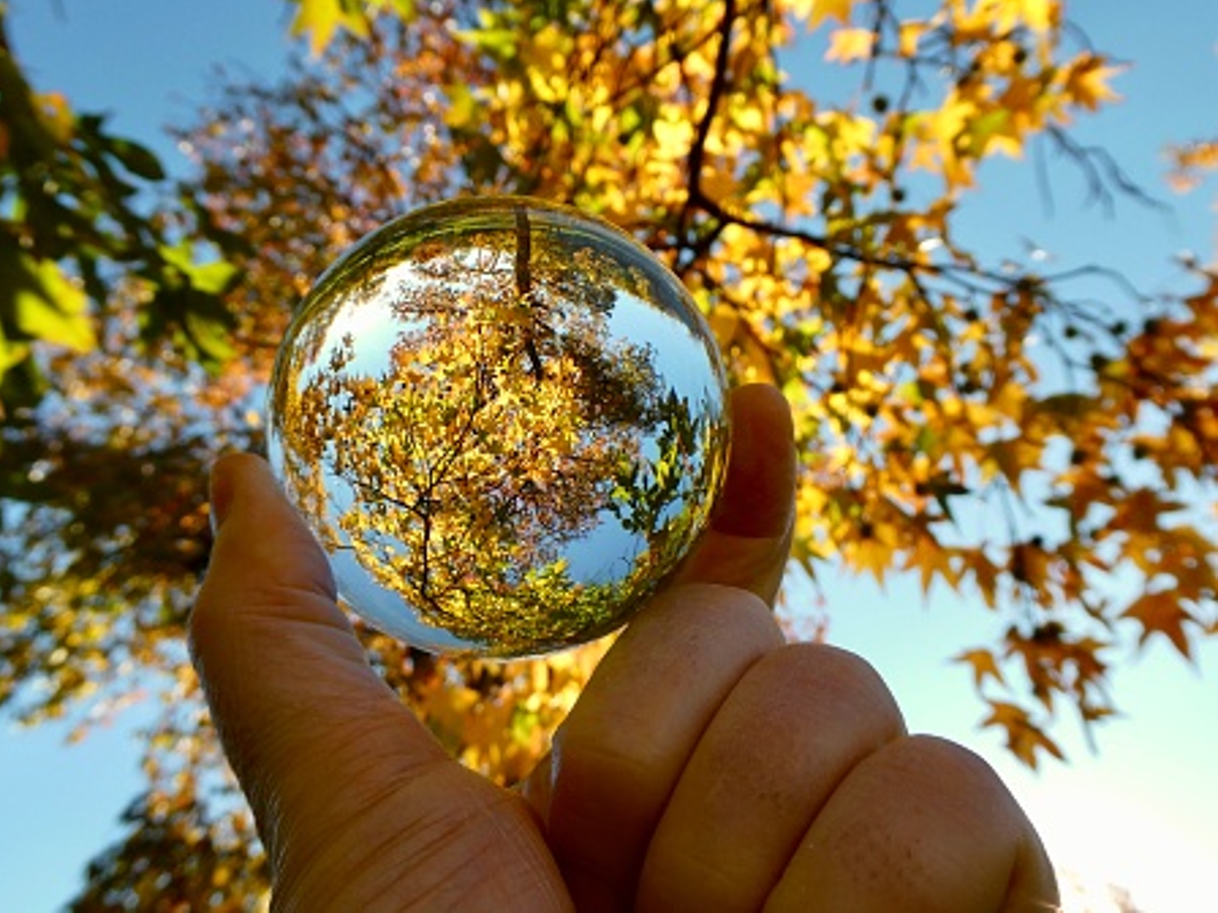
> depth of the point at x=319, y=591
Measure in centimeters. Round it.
26 centimeters.
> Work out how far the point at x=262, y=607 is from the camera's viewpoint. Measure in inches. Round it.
10 inches.
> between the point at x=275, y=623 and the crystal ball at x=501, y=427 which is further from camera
The point at x=275, y=623.
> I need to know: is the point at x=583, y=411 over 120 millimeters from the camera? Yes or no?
Yes.
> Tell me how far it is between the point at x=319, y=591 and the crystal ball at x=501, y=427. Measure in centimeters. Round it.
7 centimeters.
